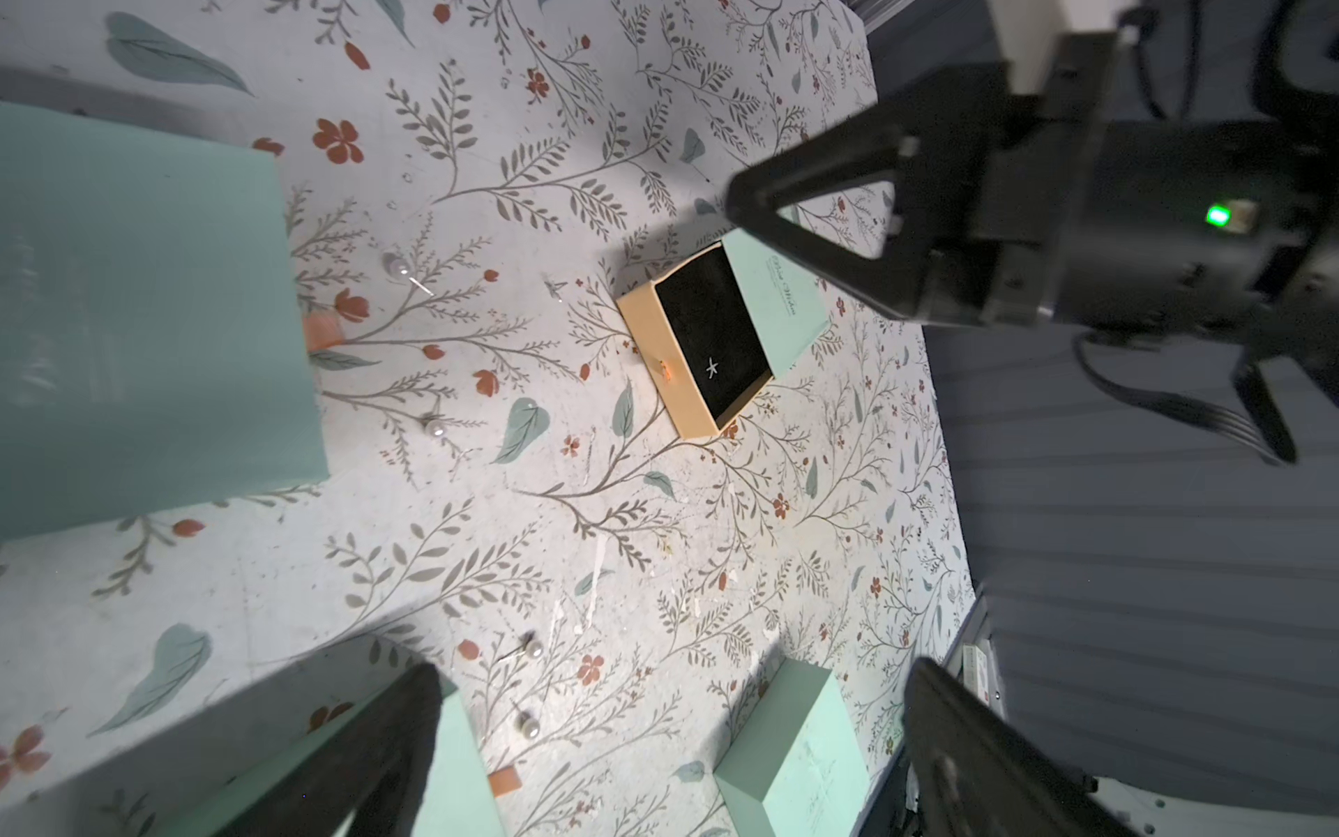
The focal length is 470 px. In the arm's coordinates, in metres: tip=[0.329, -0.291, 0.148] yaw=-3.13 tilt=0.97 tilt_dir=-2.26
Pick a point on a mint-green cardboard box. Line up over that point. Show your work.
Mint-green cardboard box: at (792, 780)
Going straight down, the gripper lands at: (447, 608)
Offset right in the picture ≈ 0.190 m
Offset up in the picture ≈ -0.104 m
Picture right, in the arm's axes = (cos(yaw), sin(yaw)) = (cos(-3.13), sin(-3.13)) = (-1.000, -0.012)
Picture up, in the arm's axes = (-sin(yaw), cos(yaw)) = (0.012, -1.000)
Move = offset right · picture right + offset up · picture up = 0.190 · (-1.000, -0.012) + (-0.104) · (0.012, -1.000) = (-0.191, 0.102) m
Target = tip + move = (0.329, -0.291) + (-0.191, 0.102) = (0.138, -0.189) m
Length of the move = √((-0.191)² + 0.102²) = 0.217 m
Lined up to begin with (within 0.02 m)? 0.217 ≥ 0.02, so no
